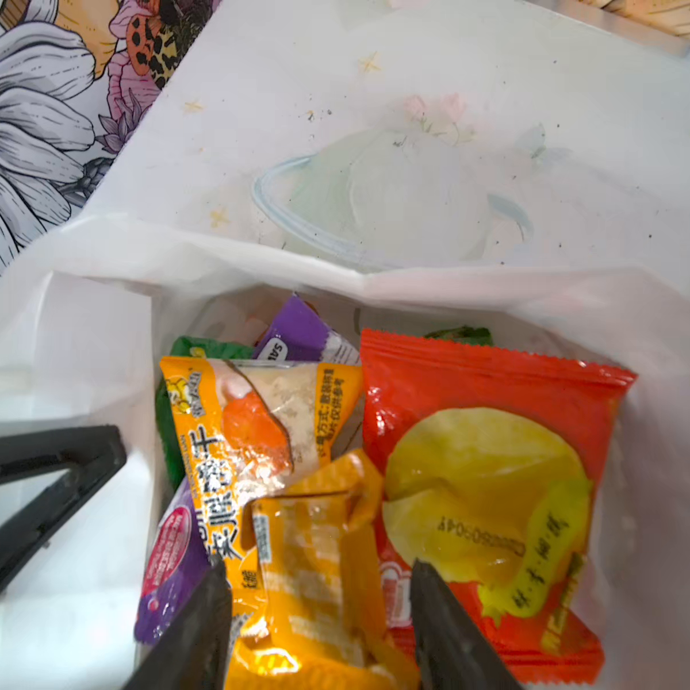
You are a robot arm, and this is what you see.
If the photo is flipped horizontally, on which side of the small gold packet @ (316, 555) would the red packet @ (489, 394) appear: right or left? left
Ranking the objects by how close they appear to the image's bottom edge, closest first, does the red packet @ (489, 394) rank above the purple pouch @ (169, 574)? no
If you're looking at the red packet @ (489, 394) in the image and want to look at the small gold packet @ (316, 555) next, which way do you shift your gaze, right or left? left
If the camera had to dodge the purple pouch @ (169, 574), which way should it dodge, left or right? right
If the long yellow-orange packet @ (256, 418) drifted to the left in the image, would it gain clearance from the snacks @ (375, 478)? yes
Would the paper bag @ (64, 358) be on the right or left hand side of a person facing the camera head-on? right
